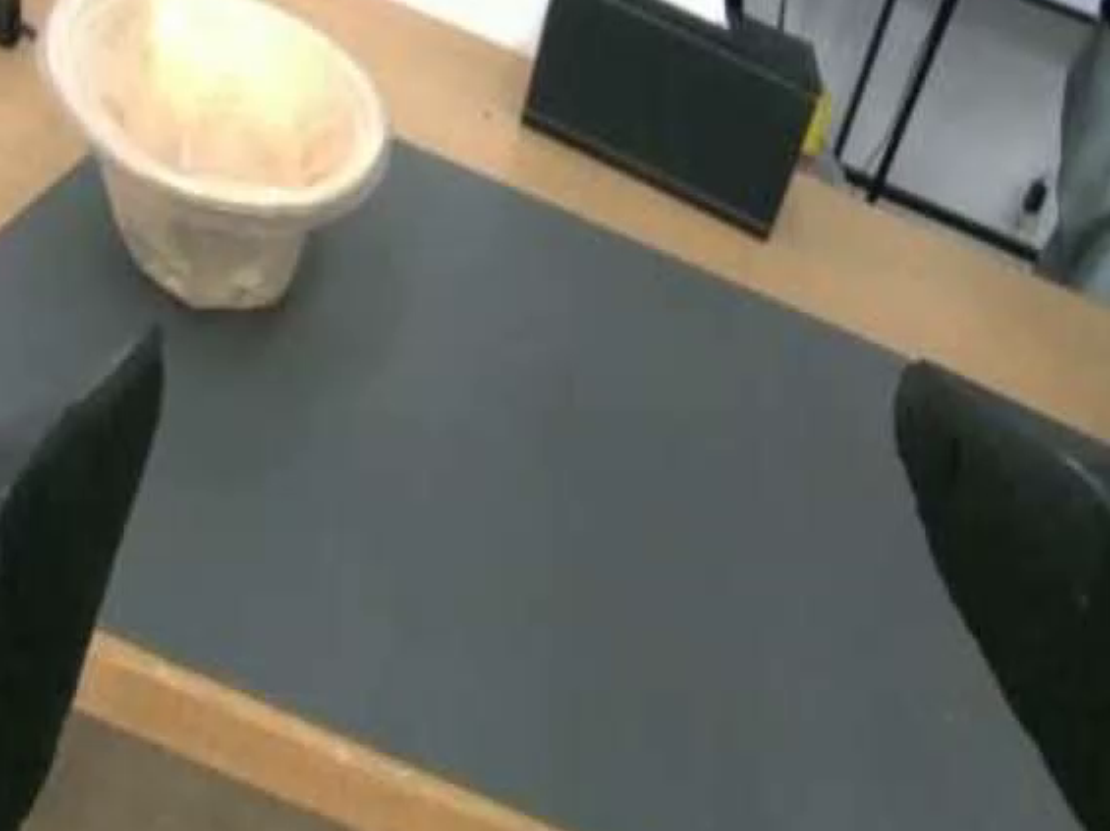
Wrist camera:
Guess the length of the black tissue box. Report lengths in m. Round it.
Estimated 0.19 metres.
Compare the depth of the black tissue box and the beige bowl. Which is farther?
The black tissue box is the more distant one.
